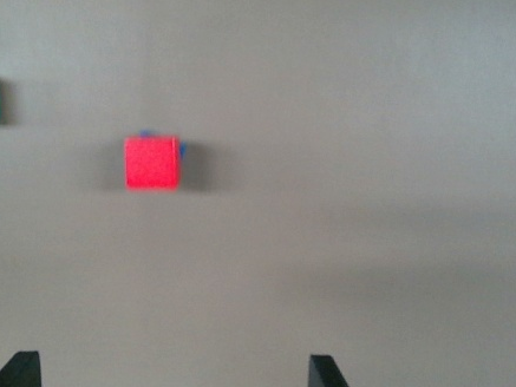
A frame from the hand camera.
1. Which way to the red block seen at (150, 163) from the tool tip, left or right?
Left.
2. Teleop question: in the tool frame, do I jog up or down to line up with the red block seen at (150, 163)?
Up.
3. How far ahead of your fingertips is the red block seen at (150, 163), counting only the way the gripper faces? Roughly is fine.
~31 centimetres.
